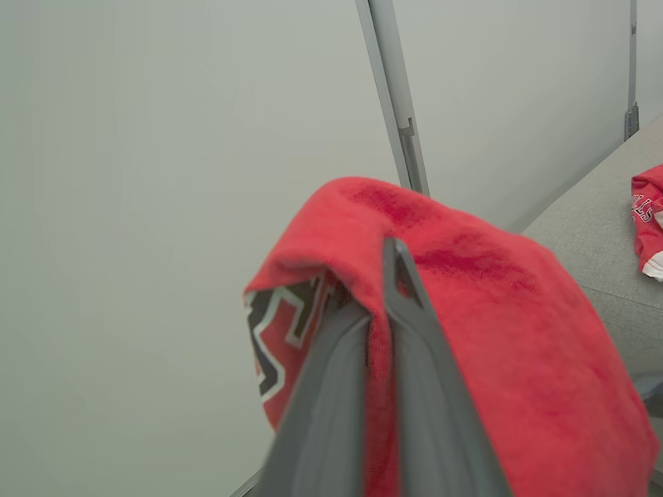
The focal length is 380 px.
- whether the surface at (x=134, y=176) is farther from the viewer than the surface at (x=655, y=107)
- no
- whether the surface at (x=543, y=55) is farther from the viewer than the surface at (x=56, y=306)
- yes
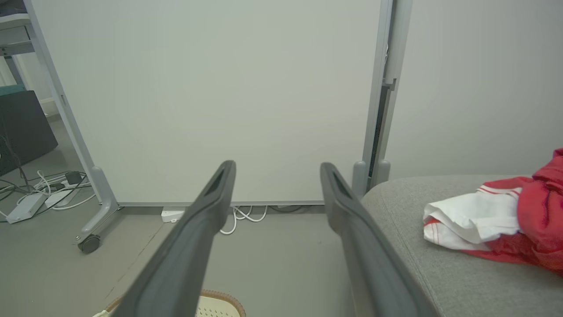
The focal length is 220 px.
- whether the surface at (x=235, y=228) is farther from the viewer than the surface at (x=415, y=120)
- yes
